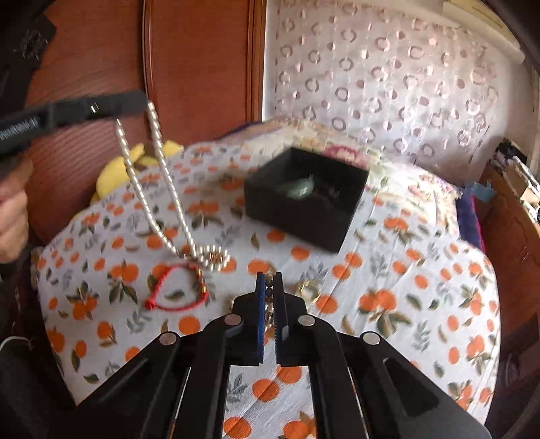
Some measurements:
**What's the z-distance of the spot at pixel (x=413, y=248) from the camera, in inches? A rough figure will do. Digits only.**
9

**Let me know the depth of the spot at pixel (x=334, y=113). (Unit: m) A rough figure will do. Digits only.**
1.78

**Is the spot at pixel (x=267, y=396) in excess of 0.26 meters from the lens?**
no

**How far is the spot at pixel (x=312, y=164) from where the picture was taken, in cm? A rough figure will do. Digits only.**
30

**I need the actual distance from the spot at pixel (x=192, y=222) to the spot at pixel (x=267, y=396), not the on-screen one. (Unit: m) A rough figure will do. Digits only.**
0.22

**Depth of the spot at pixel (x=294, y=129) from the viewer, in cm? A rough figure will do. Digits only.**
122

